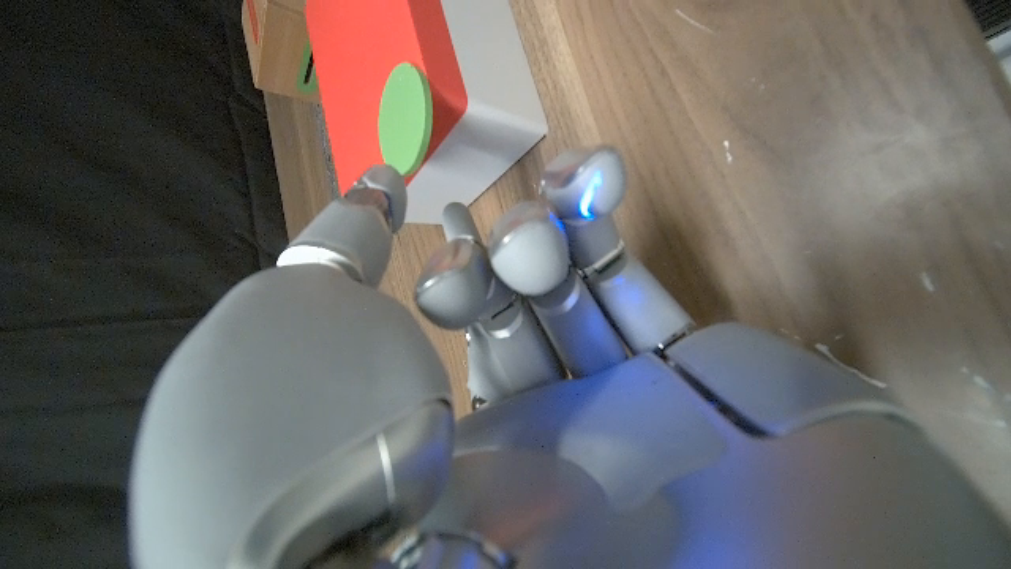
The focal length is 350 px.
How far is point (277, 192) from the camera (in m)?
0.69
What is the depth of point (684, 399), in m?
0.07
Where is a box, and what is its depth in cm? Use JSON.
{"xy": [436, 48], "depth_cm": 16.2}
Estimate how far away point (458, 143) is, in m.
0.18
